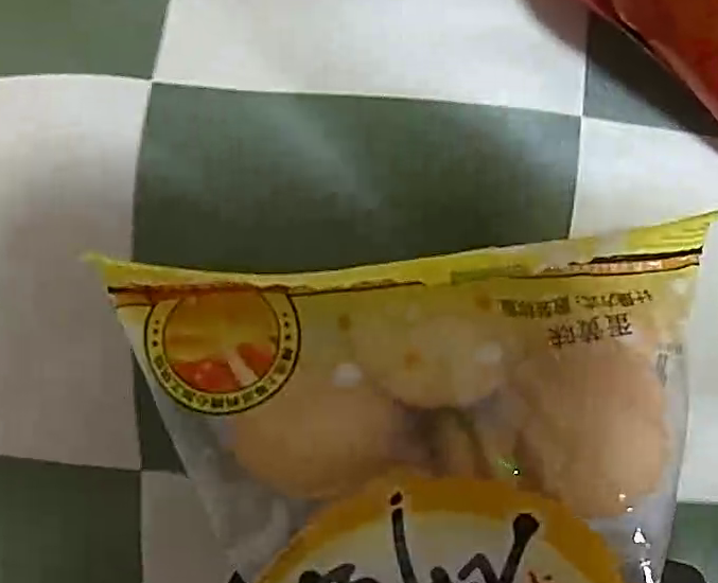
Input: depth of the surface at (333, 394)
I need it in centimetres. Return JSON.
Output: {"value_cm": 8}
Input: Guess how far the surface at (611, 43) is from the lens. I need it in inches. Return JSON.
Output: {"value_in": 4}
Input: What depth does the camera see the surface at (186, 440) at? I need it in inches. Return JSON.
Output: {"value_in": 3}
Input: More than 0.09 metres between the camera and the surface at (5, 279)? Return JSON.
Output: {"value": true}
